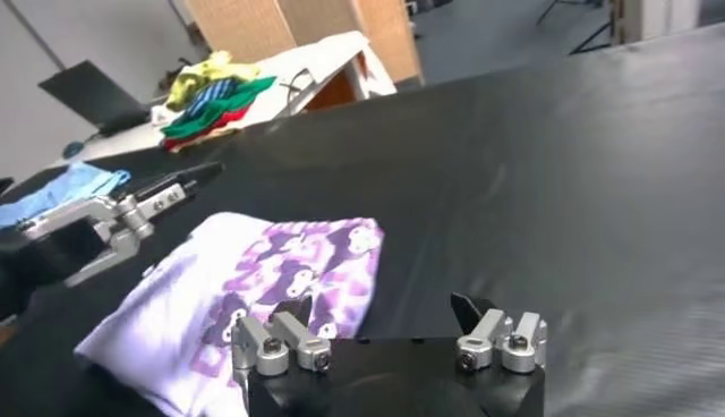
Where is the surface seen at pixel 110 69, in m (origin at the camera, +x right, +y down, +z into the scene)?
(-2.174, -1.239, 3.153)

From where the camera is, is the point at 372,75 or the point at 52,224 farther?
the point at 372,75

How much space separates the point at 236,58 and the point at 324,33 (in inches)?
22.86

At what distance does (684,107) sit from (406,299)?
0.30 meters

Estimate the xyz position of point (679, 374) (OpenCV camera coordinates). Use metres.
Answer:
(0.159, 0.080, 0.186)

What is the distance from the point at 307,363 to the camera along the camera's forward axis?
14.4 centimetres

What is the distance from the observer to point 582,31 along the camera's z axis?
94.04 inches

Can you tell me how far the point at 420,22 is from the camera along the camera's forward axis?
413.0 centimetres

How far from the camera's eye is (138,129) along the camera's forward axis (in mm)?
1325

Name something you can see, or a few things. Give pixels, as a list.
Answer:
- T-shirt [272, 278]

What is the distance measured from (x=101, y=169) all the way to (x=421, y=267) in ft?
3.50

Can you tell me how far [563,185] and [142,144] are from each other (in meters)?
1.16

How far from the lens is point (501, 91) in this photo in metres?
0.48

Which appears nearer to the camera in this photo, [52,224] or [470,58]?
[52,224]

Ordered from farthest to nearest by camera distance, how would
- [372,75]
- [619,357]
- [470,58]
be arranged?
[470,58], [372,75], [619,357]

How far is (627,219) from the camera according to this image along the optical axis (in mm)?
268

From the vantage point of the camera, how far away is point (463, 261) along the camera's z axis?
0.30m

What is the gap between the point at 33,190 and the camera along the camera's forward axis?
122.2cm
